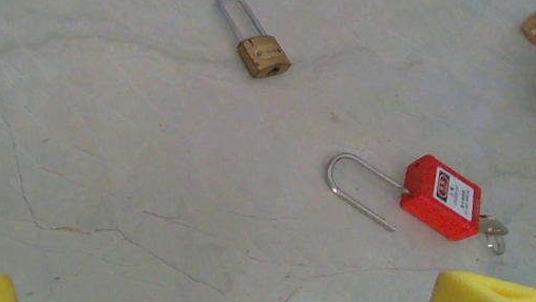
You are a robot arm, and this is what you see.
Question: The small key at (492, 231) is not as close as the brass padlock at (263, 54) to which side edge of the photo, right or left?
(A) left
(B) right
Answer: A

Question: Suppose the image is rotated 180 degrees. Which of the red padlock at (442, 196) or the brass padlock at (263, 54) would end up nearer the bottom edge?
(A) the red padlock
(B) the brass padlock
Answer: B

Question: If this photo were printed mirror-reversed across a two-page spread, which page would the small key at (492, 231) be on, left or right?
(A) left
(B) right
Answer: A

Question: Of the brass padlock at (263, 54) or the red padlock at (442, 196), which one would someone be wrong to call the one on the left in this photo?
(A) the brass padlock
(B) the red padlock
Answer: B

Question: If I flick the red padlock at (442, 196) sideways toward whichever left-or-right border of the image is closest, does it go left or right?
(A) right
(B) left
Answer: A

